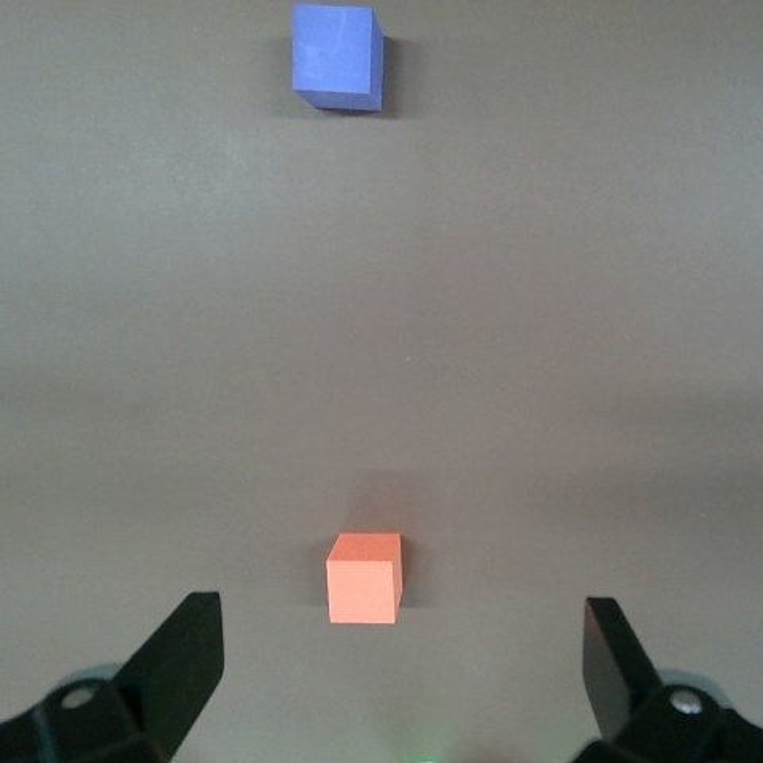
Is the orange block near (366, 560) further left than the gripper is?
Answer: yes
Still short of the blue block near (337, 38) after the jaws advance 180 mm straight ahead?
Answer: yes
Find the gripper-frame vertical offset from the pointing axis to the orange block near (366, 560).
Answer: Move 6 in down.
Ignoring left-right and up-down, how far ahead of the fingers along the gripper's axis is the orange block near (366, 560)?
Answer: That'd be 15 in.
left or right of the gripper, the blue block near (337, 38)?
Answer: Left.
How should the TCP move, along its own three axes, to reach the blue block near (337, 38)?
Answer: Go 3 in left, 11 in up and 13 in forward.
